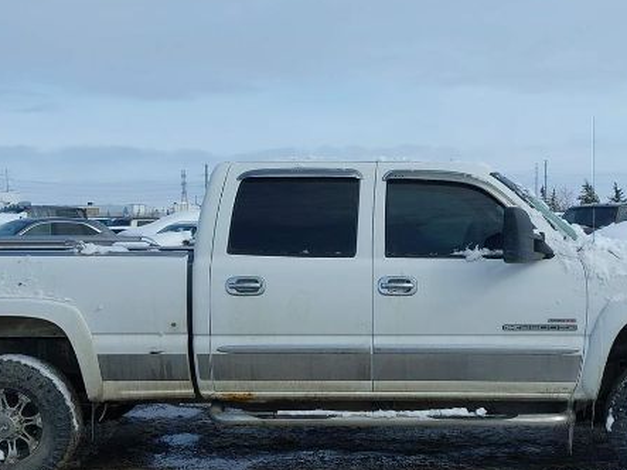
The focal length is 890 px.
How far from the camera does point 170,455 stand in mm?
6258

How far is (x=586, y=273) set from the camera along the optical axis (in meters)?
5.32

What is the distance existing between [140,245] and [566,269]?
2950 millimetres

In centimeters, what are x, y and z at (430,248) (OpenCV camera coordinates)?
(72, 8, 545)

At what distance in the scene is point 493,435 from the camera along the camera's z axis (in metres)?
6.76

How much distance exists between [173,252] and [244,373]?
0.94 meters

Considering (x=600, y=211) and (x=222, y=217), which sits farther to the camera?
(x=600, y=211)

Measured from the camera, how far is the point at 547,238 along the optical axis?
5.38 metres

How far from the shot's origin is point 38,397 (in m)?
5.48

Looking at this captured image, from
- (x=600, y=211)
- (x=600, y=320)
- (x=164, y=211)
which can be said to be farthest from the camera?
(x=164, y=211)

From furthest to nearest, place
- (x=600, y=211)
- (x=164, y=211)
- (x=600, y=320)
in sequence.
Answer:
(x=164, y=211) → (x=600, y=211) → (x=600, y=320)

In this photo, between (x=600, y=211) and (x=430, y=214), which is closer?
(x=430, y=214)

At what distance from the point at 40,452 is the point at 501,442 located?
3264 mm

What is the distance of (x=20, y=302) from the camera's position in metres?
5.49

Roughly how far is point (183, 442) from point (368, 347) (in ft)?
6.68

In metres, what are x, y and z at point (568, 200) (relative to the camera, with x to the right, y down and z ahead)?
(21.69, -2.92, 75.54)

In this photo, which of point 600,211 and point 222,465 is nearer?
point 222,465

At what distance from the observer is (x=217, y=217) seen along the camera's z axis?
559 cm

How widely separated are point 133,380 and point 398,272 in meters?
1.77

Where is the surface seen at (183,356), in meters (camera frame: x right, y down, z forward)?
(-0.80, 0.74, 5.44)

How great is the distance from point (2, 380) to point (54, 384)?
331 millimetres

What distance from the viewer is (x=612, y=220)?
19.5 meters

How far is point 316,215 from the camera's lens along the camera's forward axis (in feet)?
18.2
